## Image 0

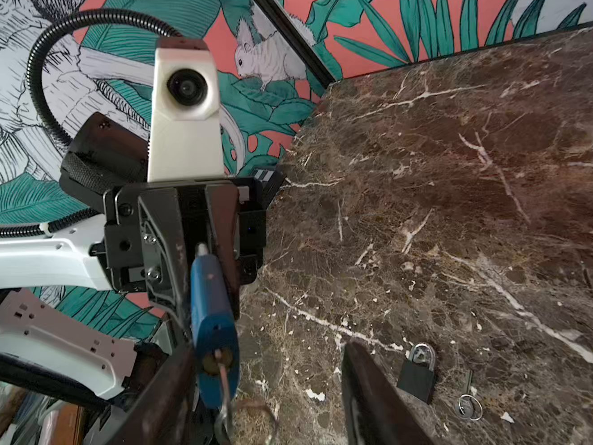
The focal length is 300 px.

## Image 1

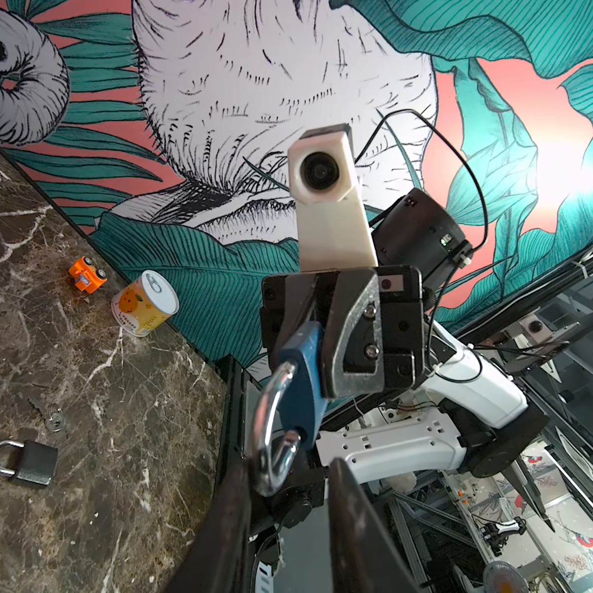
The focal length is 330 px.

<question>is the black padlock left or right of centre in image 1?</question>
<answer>left</answer>
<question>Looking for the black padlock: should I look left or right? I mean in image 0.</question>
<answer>right</answer>
